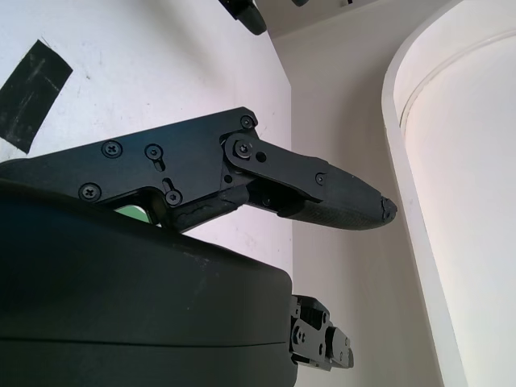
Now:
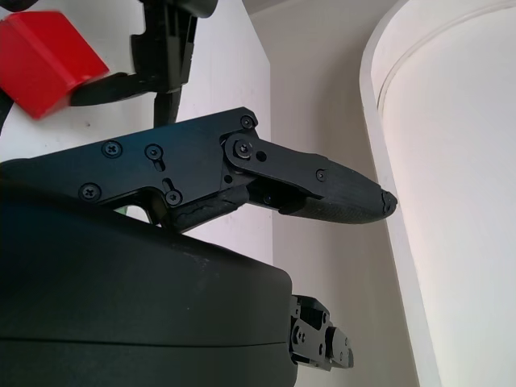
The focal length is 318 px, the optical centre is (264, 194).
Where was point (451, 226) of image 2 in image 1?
[480, 253]
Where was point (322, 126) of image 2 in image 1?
[343, 147]
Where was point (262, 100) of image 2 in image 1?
[283, 119]
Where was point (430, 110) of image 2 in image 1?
[455, 132]
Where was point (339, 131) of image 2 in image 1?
[361, 151]
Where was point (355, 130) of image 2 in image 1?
[377, 151]
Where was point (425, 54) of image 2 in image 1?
[448, 76]
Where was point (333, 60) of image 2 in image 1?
[354, 81]
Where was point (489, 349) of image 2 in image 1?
out of view
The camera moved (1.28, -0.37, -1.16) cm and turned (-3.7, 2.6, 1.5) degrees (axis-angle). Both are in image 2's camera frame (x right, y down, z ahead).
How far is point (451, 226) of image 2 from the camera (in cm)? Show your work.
In image 1: (480, 253)
Lens distortion: small
Corrected for the turn = (480, 253) rotated by (3.7, -2.6, -1.5) degrees = (459, 225)
Shift in x = 459 - 451 = 8 px, too small to triangulate
Depth ≈ 74.9 cm
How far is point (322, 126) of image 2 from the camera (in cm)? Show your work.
In image 1: (343, 147)
Lens distortion: small
Corrected for the turn = (343, 147) rotated by (3.7, -2.6, -1.5) degrees = (327, 124)
Shift in x = 327 - 322 = 5 px, too small to triangulate
Depth ≈ 93.3 cm
